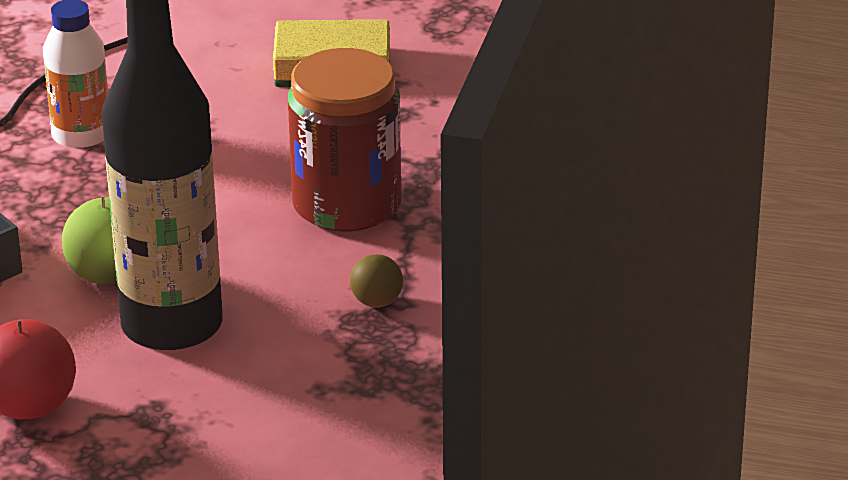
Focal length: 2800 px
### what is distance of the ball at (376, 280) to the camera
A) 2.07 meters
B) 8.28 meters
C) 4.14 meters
A

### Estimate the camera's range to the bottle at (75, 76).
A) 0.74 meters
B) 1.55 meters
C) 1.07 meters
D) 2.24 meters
D

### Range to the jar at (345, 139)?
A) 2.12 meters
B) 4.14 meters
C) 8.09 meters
A

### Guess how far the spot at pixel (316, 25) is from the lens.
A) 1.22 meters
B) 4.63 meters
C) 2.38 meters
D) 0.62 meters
C

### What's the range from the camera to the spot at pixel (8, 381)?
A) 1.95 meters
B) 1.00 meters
A

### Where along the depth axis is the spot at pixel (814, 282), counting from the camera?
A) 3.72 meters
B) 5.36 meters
A

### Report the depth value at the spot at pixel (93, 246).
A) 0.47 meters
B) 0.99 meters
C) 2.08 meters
C

